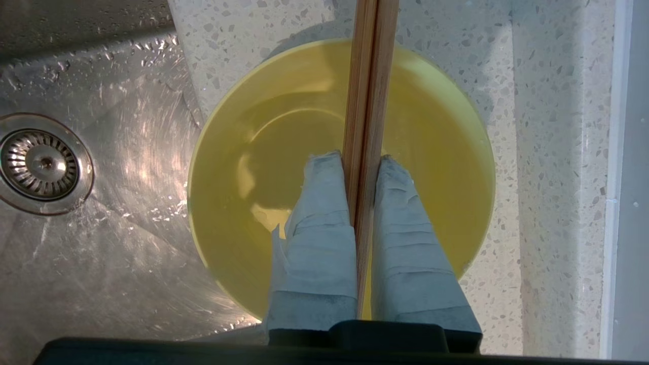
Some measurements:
Q1. the depth at the point at 553,79, in centimetres?
A1. 14.7 cm

Q2. the depth at the pale-yellow bowl seen at 430,151, in centimetres?
A2. 15.4 cm

Q3. the depth at the point at 562,164, in centimetres?
A3. 15.3 cm

Q4. the depth at the point at 447,181, in centimetres?
A4. 15.0 cm

Q5. the depth at the point at 192,36, in centimetres?
A5. 16.1 cm

Q6. the depth at the point at 617,208, in centimetres?
A6. 14.9 cm

Q7. I'd like the distance from the camera to the point at 63,142. Give it in centimetres.
A7. 38.0 cm

